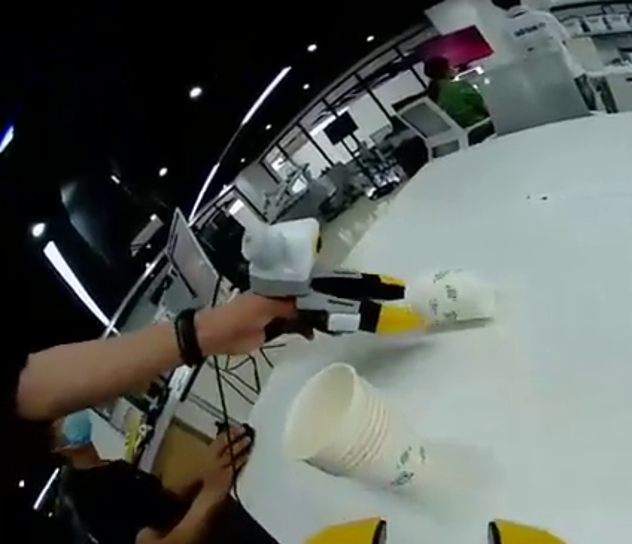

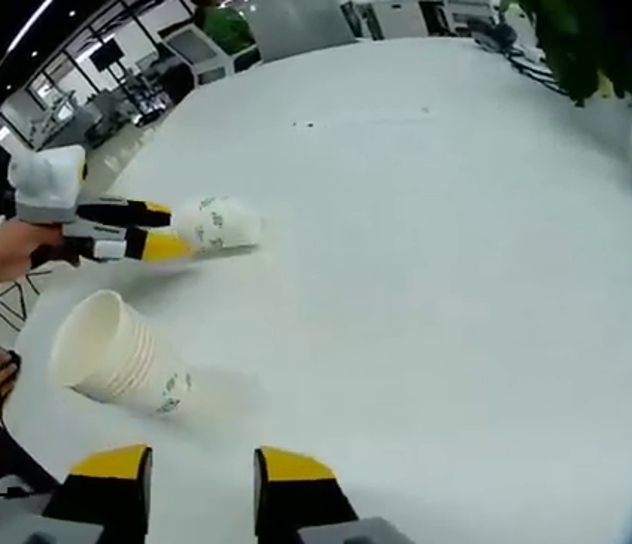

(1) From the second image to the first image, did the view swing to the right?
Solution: no
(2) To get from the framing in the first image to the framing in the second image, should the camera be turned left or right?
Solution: right
